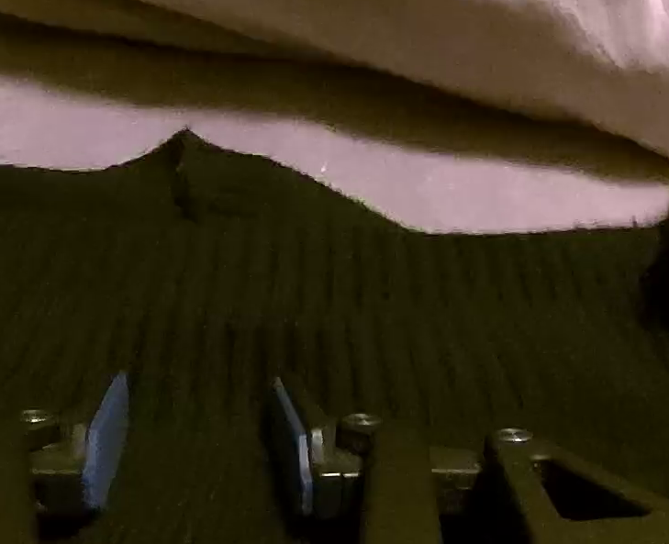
What's the depth to the spot at (354, 304)? Answer in millimeters. Digits only.
=> 160
From the camera, how far is the spot at (555, 370)? Answer in millimeters. Digits only.
=> 147
quick check: the spot at (116, 9) or the spot at (585, 21) closer to cam?
=> spot at (585, 21)
Determine whether the spot at (26, 539) or the spot at (269, 304) is closer to the camera.
=> spot at (26, 539)
What's the distance from my viewpoint to the spot at (1, 136)? Answer in millimeters. Digits only.
=> 253
What is the Euclidean distance between the spot at (1, 136) and the spot at (585, 21)? Answer in millimeters. Digits only.
=> 252
What is the true 3D distance from the spot at (116, 9) to the spot at (26, 539)? Answer in millimeters. Digits only.
=> 303
